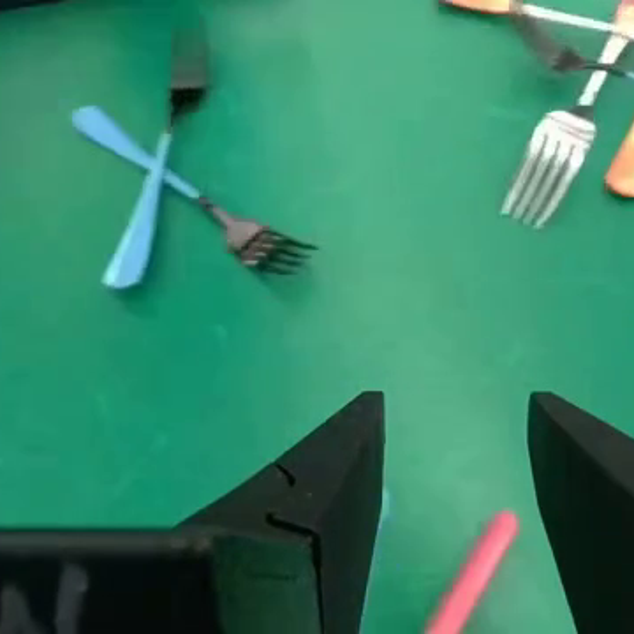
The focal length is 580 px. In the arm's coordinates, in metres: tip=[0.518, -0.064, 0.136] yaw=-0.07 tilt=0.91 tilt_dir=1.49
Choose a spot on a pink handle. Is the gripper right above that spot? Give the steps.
Pink handle: pixel (495, 539)
Where the gripper would land: (429, 543)
Gap right in the picture ≈ 0.024 m
Gap up in the picture ≈ -0.001 m
Picture right, in the arm's axes = (cos(yaw), sin(yaw)) = (cos(-0.07), sin(-0.07)) = (0.998, -0.070)
Picture up, in the arm's axes = (-sin(yaw), cos(yaw)) = (0.070, 0.998)
Move = gap right × picture right + gap up × picture up = 0.024 × (0.998, -0.070) + (-0.001) × (0.070, 0.998) = (0.024, -0.003) m
Target = tip + move = (0.518, -0.064) + (0.024, -0.003) = (0.542, -0.067) m
Distance to move = √(0.024² + (-0.003)²) = 0.024 m
Lined up (within 0.02 m)? 0.024 ≥ 0.02, so no
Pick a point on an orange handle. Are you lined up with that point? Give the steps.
Orange handle: pixel (633, 166)
Where the gripper would land: (429, 543)
Gap right in the picture ≈ 0.114 m
Gap up in the picture ≈ 0.188 m
Picture right, in the arm's axes = (cos(yaw), sin(yaw)) = (cos(-0.07), sin(-0.07)) = (0.998, -0.070)
Picture up, in the arm's axes = (-sin(yaw), cos(yaw)) = (0.070, 0.998)
Move = gap right × picture right + gap up × picture up = 0.114 × (0.998, -0.070) + 0.188 × (0.070, 0.998) = (0.127, 0.180) m
Target = tip + move = (0.518, -0.064) + (0.127, 0.180) = (0.645, 0.116) m
Distance to move = √(0.127² + 0.180²) = 0.220 m
Lined up (within 0.02 m)? 0.220 ≥ 0.02, so no
